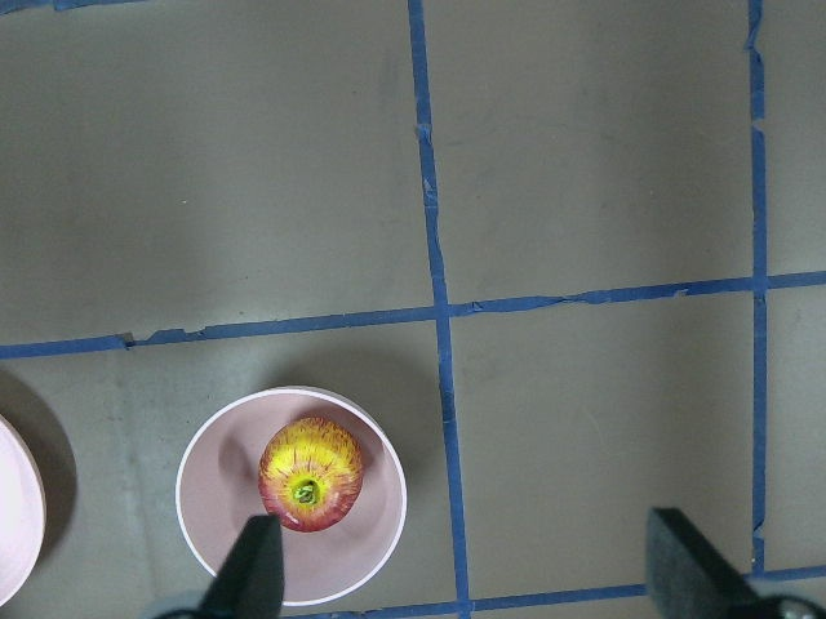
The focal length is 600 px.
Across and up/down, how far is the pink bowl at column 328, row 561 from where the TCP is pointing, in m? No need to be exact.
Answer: Move 0.08 meters to the left and 0.15 meters down.
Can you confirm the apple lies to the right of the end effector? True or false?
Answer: False.
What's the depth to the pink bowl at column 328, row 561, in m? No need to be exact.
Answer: Its depth is about 0.43 meters.
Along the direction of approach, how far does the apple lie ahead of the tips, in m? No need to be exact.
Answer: I'd say 0.22 meters.
